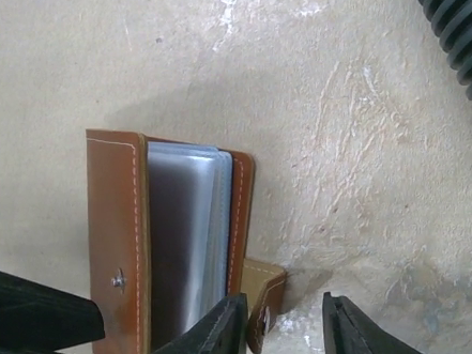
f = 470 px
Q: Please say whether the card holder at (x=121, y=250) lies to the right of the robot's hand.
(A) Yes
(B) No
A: B
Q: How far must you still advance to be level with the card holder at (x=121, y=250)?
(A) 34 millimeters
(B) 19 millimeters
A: B
